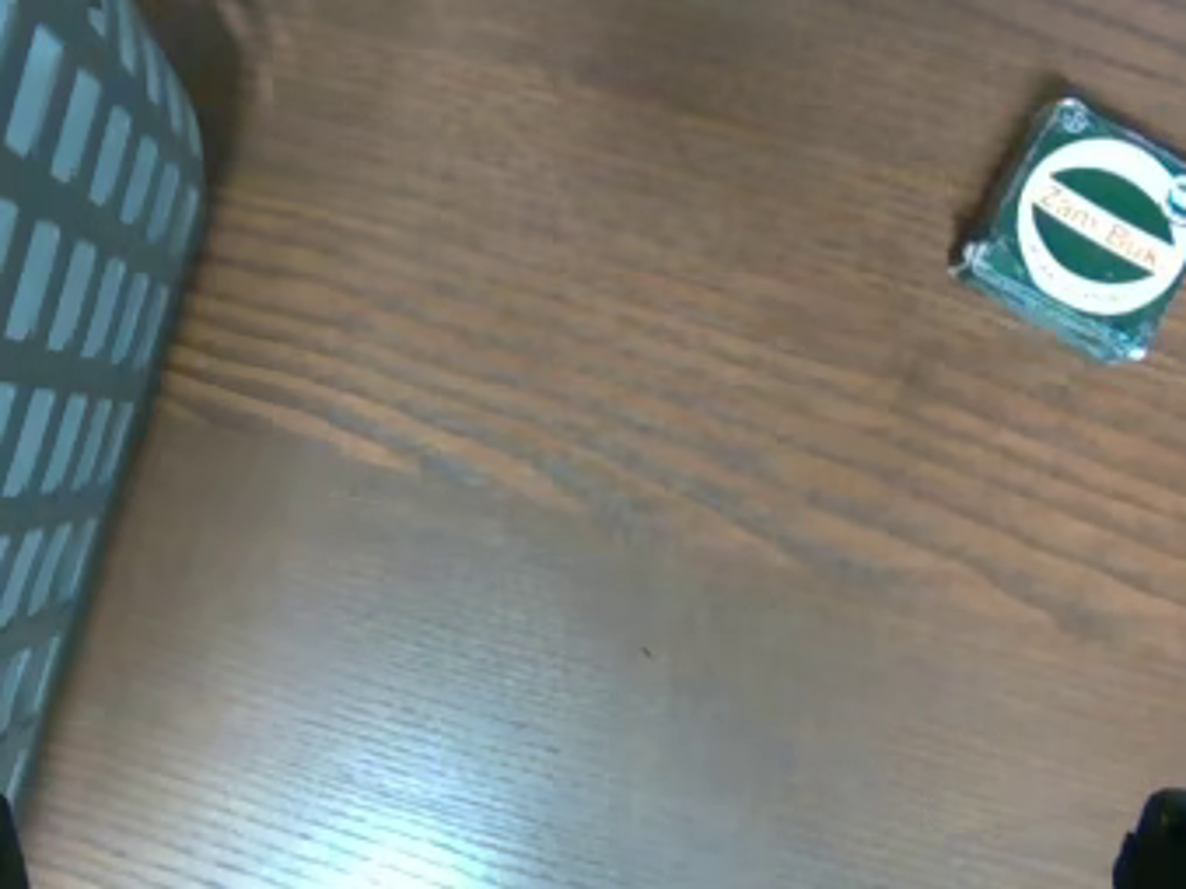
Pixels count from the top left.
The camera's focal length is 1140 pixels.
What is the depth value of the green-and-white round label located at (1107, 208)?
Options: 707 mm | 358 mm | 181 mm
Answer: 358 mm
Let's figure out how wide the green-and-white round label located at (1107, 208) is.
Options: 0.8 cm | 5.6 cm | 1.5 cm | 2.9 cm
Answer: 5.6 cm
